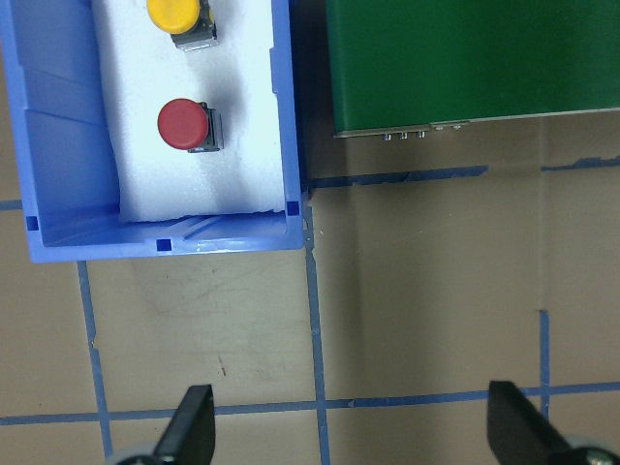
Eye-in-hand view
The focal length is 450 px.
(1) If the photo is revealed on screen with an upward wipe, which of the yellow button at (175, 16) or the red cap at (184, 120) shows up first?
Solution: the red cap
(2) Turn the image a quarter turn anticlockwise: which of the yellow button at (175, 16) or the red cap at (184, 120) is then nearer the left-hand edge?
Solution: the yellow button
